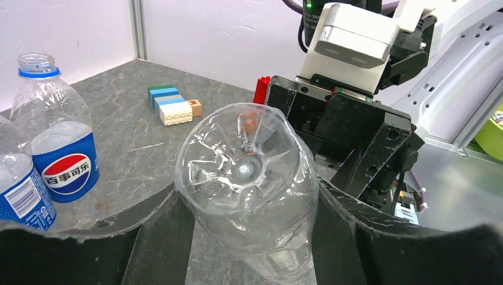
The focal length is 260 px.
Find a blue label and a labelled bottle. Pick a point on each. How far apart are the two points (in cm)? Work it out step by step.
Blue label: pixel (67, 165), depth ≈ 28.6 cm
Labelled bottle: pixel (49, 112), depth ≈ 25.2 cm
Gap in the image plane ≈ 5.6 cm
Depth gap = 28.6 − 25.2 = 3.4 cm
Straight-line distance = √(gap in the image plane² + depth gap²) = √(5.6² + 3.4²) = 6.6 cm
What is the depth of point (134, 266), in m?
0.07
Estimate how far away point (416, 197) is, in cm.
50.8
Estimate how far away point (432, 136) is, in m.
0.71
